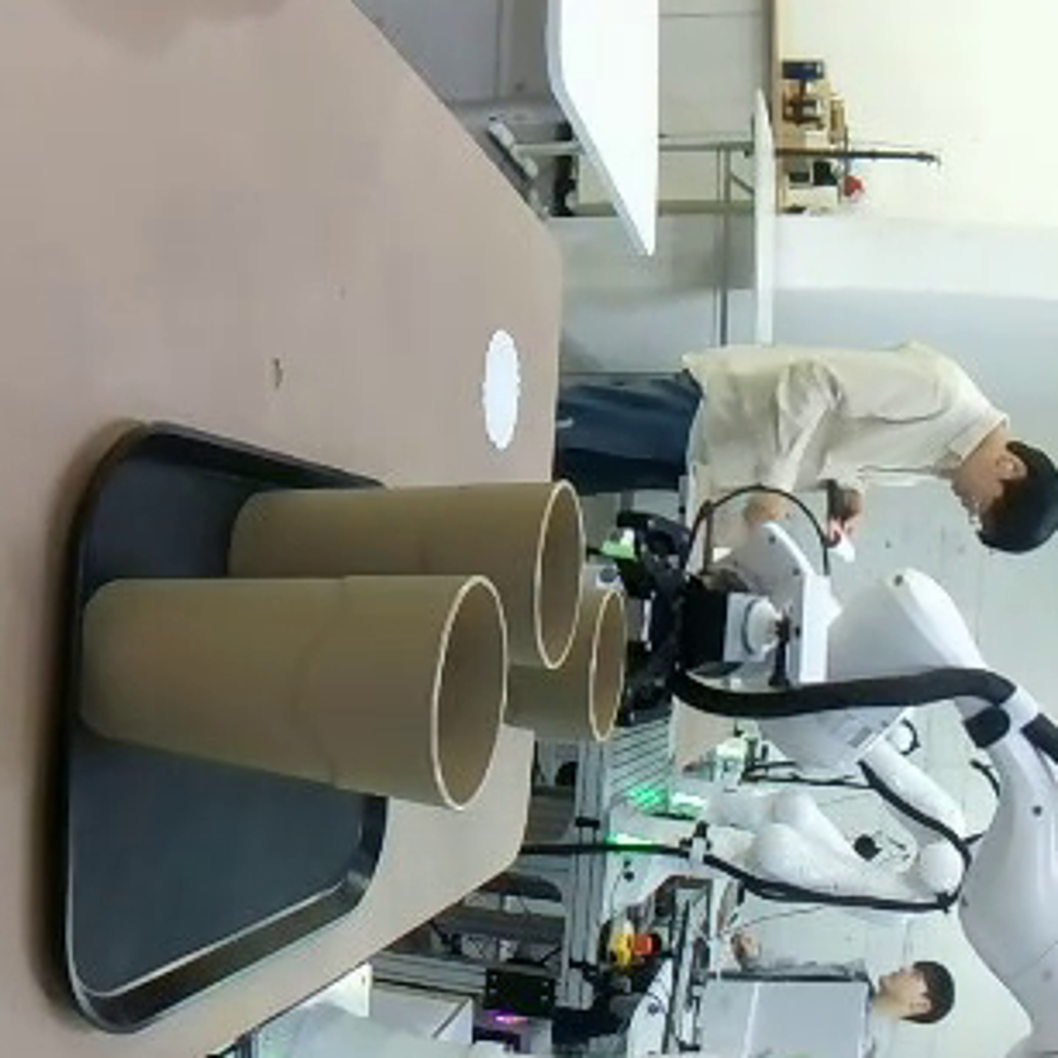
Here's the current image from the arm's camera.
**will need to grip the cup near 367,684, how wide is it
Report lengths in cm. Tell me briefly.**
The cup near 367,684: about 7.2 centimeters.

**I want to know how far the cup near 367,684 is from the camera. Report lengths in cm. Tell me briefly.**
42.6 centimeters from the camera.

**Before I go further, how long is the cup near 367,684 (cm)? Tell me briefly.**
16.9 centimeters.

